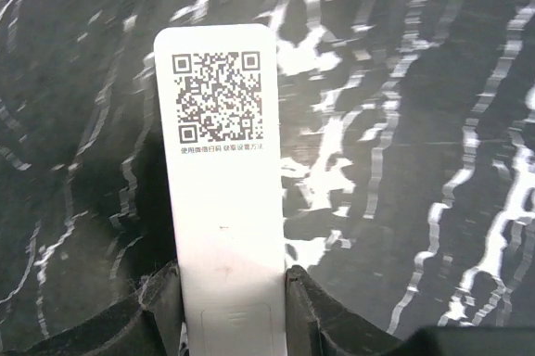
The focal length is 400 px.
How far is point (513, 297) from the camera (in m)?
0.21
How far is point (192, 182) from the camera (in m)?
0.12
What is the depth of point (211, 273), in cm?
13.2
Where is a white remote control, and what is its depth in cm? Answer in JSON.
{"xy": [215, 60], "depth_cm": 11.7}
